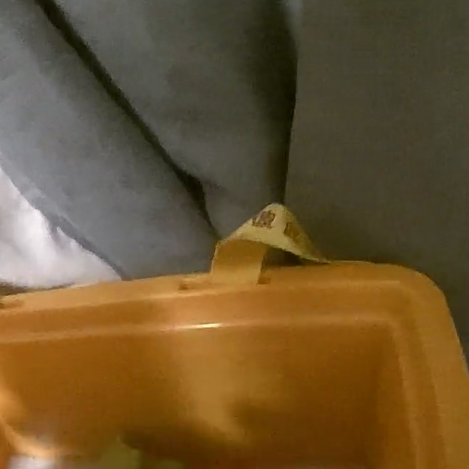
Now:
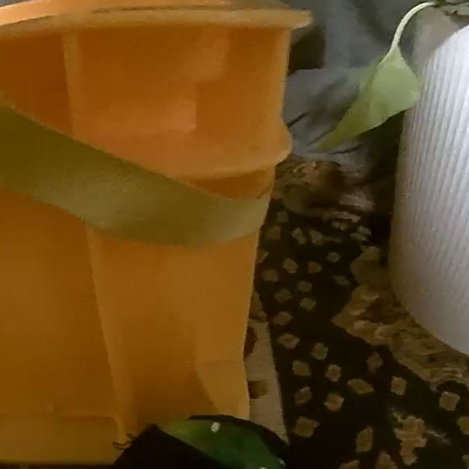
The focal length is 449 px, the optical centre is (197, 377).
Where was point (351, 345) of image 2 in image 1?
out of view
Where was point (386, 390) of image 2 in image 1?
out of view
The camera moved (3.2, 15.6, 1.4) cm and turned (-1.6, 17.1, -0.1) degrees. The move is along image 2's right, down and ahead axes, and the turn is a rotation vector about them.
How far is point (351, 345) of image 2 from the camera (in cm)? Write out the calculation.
Match in image 1: out of view, so can't triangulate
Depth by eye ≈ 20.4 cm
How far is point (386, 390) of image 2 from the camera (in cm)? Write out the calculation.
Match in image 1: out of view, so can't triangulate
Depth by eye ≈ 18.7 cm
